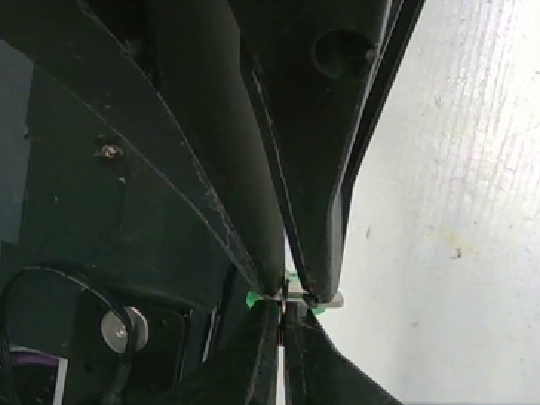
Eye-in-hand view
Who is nearer to the camera, the spot at (91, 316) or the spot at (160, 92)?
=> The spot at (160, 92), by the look of it.
Estimate depth: the spot at (482, 251).
=> The depth is 31.4 cm.
What depth does the camera see the spot at (405, 122) at?
=> 31.8 cm.
Give an estimate of the distance between the spot at (382, 201) and the spot at (160, 92).
=> Just about 24.7 cm.
What is the distance between the camera and the spot at (382, 201)?
=> Roughly 32.3 cm from the viewpoint.
How far is the spot at (163, 257) to the spot at (482, 251)?
=> That's roughly 18.3 cm.
